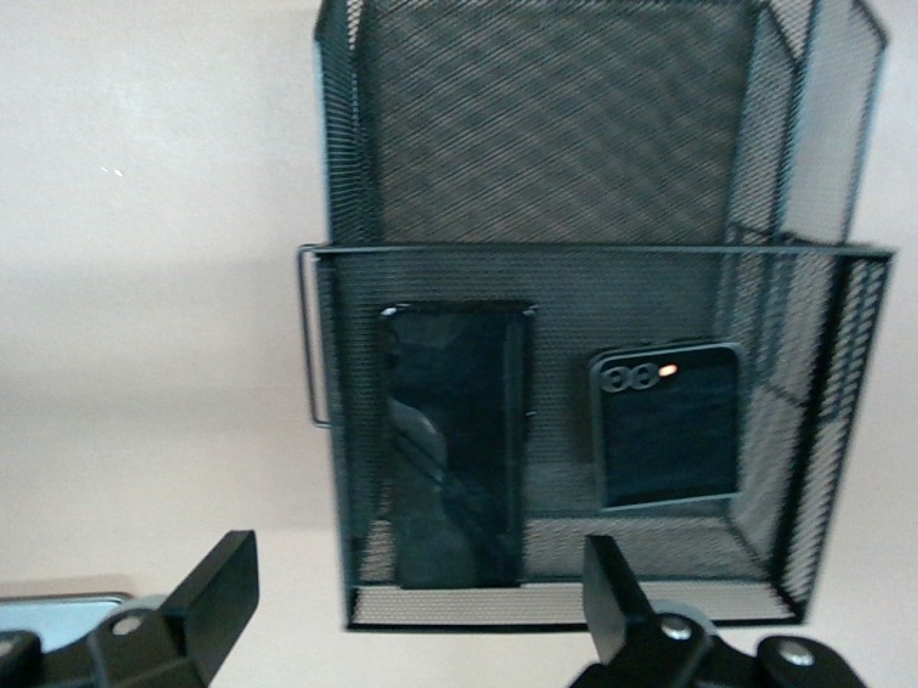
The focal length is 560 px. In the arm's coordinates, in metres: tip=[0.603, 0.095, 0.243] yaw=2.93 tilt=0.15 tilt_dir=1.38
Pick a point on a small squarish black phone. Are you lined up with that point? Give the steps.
Small squarish black phone: at (670, 426)
Spot straight below the gripper: (437, 409)
Gap right in the picture ≈ 0.112 m
Gap up in the picture ≈ -0.009 m
Picture right, in the arm's axes = (cos(yaw), sin(yaw)) = (cos(2.93), sin(2.93)) = (-0.978, 0.210)
Picture up, in the arm's axes = (-sin(yaw), cos(yaw)) = (-0.210, -0.978)
Move = gap right · picture right + gap up · picture up = 0.112 · (-0.978, 0.210) + (-0.009) · (-0.210, -0.978) = (-0.108, 0.032) m
Target = tip + move = (0.603, 0.095) + (-0.108, 0.032) = (0.495, 0.127) m
Distance to move = √((-0.108)² + 0.032²) = 0.113 m
Lined up (within 0.02 m)? 0.113 ≥ 0.02, so no
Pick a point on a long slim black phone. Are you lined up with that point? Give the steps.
Long slim black phone: at (455, 445)
Spot straight below the gripper: (437, 409)
Gap right in the picture ≈ 0.009 m
Gap up in the picture ≈ -0.019 m
Picture right, in the arm's axes = (cos(yaw), sin(yaw)) = (cos(2.93), sin(2.93)) = (-0.978, 0.210)
Picture up, in the arm's axes = (-sin(yaw), cos(yaw)) = (-0.210, -0.978)
Move = gap right · picture right + gap up · picture up = 0.009 · (-0.978, 0.210) + (-0.019) · (-0.210, -0.978) = (-0.005, 0.020) m
Target = tip + move = (0.603, 0.095) + (-0.005, 0.020) = (0.598, 0.115) m
Distance to move = √((-0.005)² + 0.020²) = 0.021 m
Lined up (within 0.02 m)? 0.021 ≥ 0.02, so no
